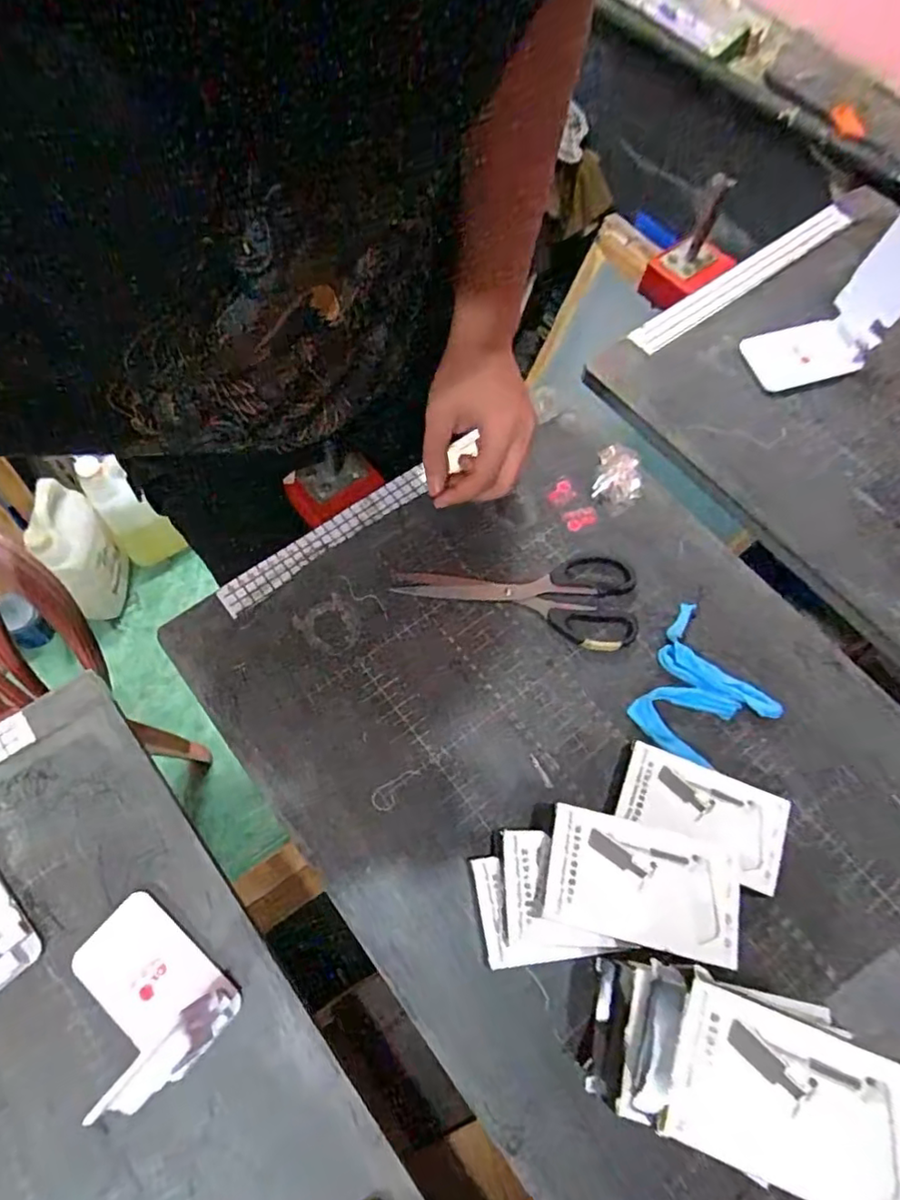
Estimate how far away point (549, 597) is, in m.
0.522
